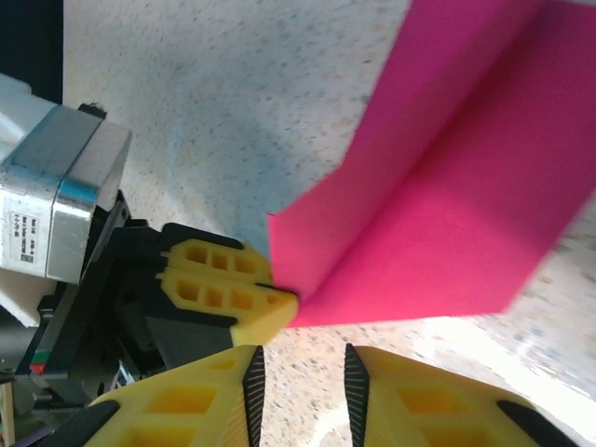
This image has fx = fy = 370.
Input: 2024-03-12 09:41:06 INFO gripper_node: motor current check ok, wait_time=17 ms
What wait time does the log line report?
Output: The log line reports a wait time of 17 ms.
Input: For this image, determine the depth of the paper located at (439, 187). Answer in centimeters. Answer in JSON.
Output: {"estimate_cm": 14.5}
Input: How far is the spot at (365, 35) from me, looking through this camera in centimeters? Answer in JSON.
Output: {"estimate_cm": 16.1}
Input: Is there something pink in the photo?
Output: Yes, there is a bright pink folded sheet.
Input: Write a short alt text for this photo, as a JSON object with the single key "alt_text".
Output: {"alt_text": "Yellow and black robot grippers by a folded pink sheet on a speckled surface"}
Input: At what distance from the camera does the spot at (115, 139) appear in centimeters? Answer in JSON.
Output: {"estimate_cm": 11.4}
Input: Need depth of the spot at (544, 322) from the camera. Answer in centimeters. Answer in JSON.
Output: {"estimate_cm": 12.3}
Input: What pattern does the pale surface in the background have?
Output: Small speckles
